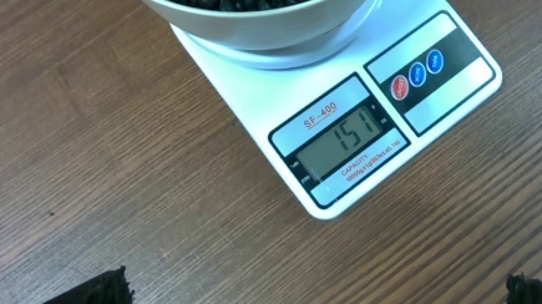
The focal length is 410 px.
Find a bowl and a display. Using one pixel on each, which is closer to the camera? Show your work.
Bowl: at (271, 29), depth ≈ 18.1 cm
Display: at (354, 132), depth ≈ 24.2 cm
Depths: 18.1 < 24.2
Closer to the camera: bowl
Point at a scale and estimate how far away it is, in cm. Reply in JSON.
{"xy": [345, 101], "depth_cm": 24.4}
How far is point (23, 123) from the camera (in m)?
0.261
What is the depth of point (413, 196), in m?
0.254
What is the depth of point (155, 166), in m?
0.255
